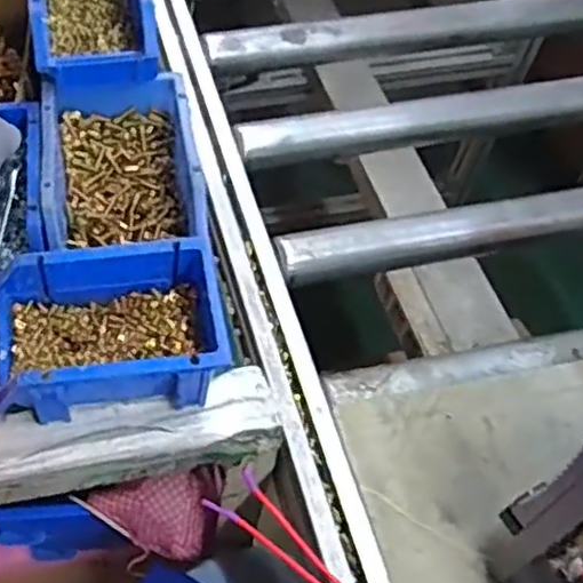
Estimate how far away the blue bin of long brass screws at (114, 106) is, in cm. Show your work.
Endpoints: (176, 74), (176, 236)
Actual span ≈ 13.1 cm
Span in the image = 236 − 74 = 162 px
Focal length ≈ 760 px
Distance = focal length × actual span / span in the image = 760 × 13.1 / 162 = 61.5 cm
